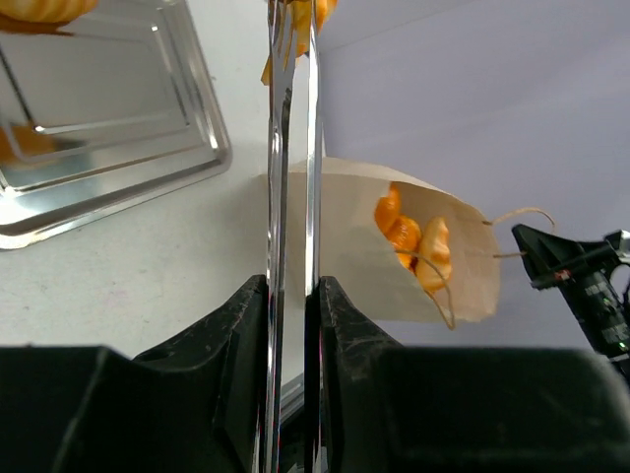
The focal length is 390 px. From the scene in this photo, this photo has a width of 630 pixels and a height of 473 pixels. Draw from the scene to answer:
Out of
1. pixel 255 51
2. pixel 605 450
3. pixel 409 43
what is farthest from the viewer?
pixel 409 43

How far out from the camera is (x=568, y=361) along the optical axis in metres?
0.03

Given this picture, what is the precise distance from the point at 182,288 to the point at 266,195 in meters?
0.25

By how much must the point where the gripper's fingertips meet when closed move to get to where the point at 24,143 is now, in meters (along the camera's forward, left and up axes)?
(0.174, 0.235, 0.099)

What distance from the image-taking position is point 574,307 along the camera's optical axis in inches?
20.81

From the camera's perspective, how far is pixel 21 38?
33.1 centimetres

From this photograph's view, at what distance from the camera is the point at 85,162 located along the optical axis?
371 millimetres

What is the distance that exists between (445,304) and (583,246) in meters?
0.21

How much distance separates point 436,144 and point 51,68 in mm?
718

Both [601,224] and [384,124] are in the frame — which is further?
[384,124]

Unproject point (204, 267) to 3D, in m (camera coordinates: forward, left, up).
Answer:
(0.502, 0.134, -0.035)

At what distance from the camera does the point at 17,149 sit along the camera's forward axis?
1.044ft

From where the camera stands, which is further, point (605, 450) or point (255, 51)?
point (255, 51)

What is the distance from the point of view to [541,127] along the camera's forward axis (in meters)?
0.76

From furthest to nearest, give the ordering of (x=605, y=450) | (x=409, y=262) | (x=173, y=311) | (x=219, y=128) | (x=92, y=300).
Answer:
(x=219, y=128)
(x=409, y=262)
(x=173, y=311)
(x=92, y=300)
(x=605, y=450)

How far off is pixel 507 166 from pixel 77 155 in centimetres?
76.1

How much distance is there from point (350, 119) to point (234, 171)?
1.468ft

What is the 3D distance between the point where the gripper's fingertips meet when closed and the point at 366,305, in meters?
0.44

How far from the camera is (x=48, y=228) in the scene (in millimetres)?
333

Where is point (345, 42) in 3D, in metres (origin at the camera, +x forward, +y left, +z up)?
(0.920, -0.090, 0.472)

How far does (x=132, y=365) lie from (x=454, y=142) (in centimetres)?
88.7

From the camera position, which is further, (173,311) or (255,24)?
(255,24)

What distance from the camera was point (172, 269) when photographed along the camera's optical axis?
453mm

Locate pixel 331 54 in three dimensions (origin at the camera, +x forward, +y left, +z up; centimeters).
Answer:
(94.9, -5.8, 45.7)

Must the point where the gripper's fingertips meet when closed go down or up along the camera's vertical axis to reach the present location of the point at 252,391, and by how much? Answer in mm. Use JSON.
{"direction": "down", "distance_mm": 28}

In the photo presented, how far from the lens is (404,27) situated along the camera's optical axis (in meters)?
0.87

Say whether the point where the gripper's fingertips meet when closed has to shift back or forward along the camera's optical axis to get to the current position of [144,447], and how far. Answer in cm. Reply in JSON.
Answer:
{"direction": "back", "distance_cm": 10.1}
